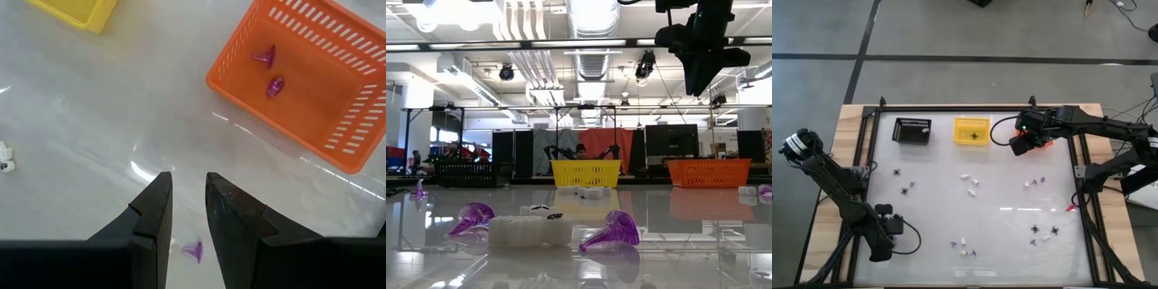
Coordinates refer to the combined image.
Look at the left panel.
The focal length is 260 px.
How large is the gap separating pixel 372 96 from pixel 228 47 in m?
0.151

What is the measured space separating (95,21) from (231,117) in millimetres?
163

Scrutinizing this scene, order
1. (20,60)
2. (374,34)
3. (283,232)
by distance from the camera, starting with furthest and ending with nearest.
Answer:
(20,60) > (374,34) > (283,232)

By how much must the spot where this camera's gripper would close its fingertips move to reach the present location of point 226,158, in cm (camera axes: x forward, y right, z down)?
(17.7, 3.5, -0.3)

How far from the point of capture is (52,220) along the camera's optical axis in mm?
281

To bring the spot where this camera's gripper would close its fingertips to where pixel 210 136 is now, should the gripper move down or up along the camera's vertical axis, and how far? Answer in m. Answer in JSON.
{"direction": "up", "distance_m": 0.026}

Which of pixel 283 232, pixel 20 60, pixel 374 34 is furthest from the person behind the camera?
pixel 20 60

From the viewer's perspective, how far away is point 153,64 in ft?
0.911

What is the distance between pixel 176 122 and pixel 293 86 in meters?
0.128

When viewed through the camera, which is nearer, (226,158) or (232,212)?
(232,212)

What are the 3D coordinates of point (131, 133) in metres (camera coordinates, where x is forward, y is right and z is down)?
(0.281, -0.068, -0.012)

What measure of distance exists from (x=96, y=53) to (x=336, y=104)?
0.853 feet

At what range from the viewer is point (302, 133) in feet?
0.943

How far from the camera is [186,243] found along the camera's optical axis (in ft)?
0.950

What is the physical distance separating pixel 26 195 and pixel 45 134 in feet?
0.241

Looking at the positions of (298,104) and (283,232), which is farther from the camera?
(298,104)

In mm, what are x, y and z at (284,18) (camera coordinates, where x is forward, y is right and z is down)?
(265, 89, -124)

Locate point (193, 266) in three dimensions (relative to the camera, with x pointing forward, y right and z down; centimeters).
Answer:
(29.1, 0.0, 13.5)

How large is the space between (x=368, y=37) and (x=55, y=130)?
1.031 feet

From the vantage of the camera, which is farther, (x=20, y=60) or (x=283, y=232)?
(x=20, y=60)

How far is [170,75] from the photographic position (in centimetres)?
27.9

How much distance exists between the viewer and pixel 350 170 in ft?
0.765

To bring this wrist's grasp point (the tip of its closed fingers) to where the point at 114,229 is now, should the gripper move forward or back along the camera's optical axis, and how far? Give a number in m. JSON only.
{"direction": "back", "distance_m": 0.049}

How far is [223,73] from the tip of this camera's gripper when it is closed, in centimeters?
17.7

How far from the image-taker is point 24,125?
275 millimetres

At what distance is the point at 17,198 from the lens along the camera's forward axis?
10.96 inches

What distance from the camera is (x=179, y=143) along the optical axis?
28.3cm
